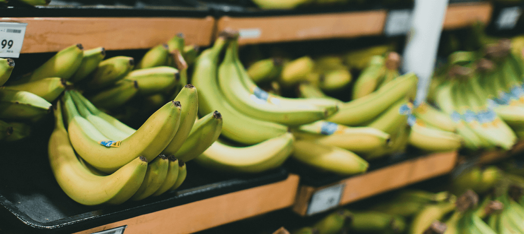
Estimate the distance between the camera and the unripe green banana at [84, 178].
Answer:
72.1 centimeters
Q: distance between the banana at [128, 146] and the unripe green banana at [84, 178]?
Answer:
9.2 centimeters
